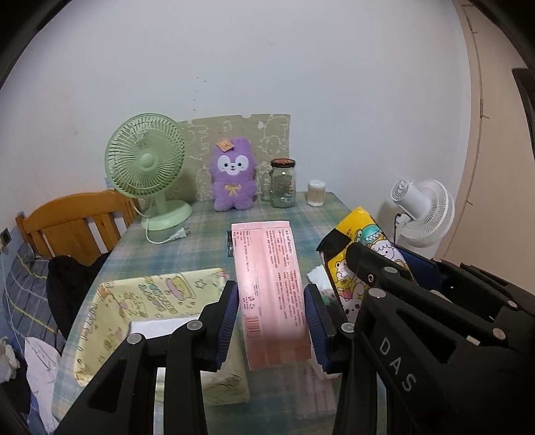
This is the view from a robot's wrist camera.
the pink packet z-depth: 0.115 metres
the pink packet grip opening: 0.038 metres
